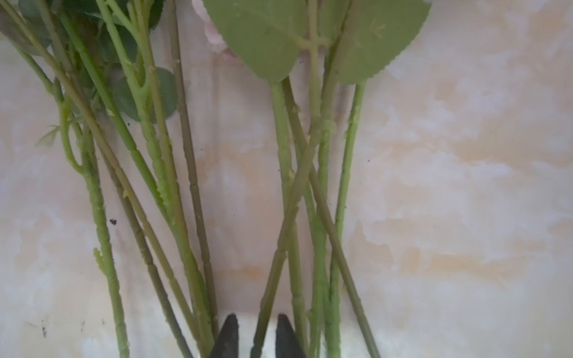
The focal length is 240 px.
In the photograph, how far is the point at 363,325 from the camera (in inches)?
4.78

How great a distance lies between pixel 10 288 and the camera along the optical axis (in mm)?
127

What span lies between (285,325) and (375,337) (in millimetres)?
62

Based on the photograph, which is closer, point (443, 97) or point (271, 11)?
point (271, 11)

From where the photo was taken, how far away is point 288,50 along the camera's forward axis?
0.285ft

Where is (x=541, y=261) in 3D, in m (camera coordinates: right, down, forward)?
(0.112, 0.035, 0.125)

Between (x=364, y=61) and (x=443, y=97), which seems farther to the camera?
(x=443, y=97)

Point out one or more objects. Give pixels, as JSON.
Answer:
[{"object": "single stem", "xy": [272, 284]}]

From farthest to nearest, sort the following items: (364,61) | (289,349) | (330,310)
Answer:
(330,310) > (364,61) > (289,349)

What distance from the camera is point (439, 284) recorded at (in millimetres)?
124

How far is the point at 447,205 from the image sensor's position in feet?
0.42

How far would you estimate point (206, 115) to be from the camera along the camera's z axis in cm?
13.4

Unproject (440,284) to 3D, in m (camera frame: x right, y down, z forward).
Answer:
(0.071, 0.047, 0.124)

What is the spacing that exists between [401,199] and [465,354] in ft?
0.23

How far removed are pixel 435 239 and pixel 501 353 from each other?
2.09 inches

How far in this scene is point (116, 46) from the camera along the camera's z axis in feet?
0.35

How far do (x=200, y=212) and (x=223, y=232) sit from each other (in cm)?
1.6

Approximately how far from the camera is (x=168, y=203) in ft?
0.37
